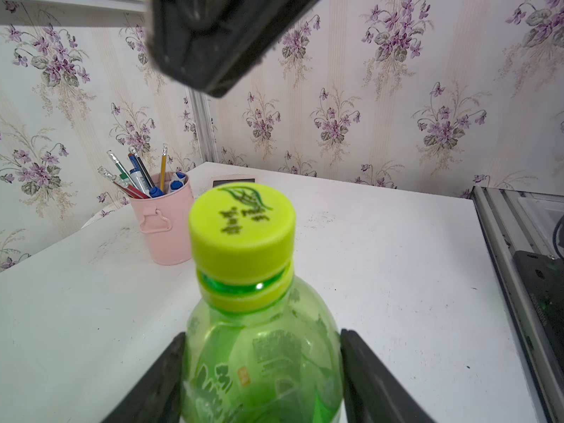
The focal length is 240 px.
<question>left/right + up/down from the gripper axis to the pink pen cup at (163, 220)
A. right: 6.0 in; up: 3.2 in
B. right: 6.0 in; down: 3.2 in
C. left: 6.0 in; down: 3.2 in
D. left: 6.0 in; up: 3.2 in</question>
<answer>C</answer>
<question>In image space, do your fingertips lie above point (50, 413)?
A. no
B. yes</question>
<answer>B</answer>
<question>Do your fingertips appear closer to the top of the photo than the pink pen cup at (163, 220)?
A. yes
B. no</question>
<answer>B</answer>
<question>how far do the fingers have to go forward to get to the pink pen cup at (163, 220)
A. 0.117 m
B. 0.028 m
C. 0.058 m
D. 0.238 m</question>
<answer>D</answer>
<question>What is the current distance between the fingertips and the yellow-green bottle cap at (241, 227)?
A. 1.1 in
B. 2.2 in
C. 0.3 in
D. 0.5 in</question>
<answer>B</answer>
